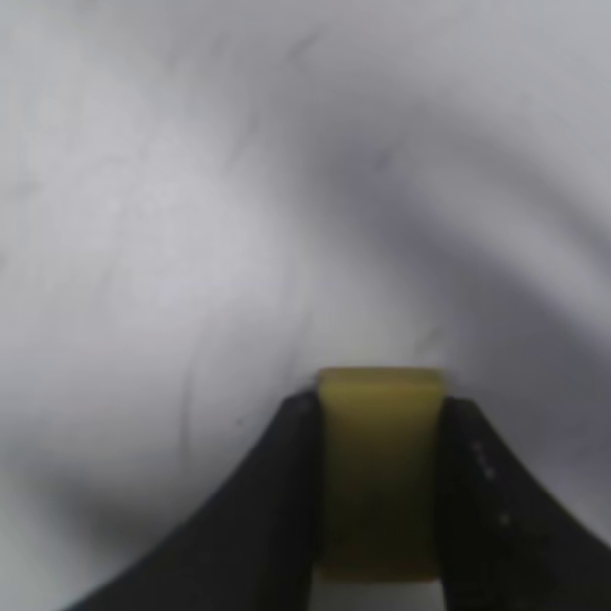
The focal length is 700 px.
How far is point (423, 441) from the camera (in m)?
0.11
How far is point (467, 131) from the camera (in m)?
0.12
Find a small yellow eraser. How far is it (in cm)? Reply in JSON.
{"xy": [379, 482], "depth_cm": 11.4}
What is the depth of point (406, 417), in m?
0.11
